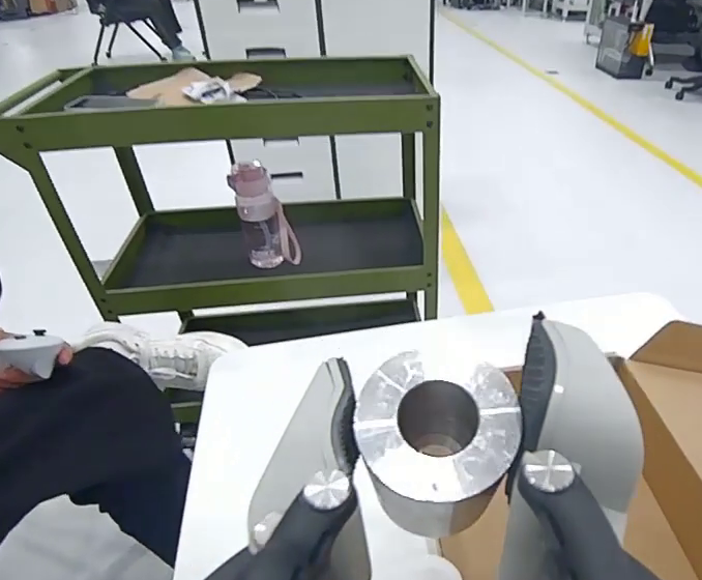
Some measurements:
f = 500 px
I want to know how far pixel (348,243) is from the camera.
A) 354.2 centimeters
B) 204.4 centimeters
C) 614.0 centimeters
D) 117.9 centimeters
D
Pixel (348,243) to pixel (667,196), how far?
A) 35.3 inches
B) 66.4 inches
B
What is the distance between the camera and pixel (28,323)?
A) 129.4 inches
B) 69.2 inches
B
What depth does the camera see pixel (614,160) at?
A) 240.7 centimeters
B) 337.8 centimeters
A
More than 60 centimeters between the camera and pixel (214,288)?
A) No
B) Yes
B
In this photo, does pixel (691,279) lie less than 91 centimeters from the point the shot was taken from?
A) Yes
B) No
B
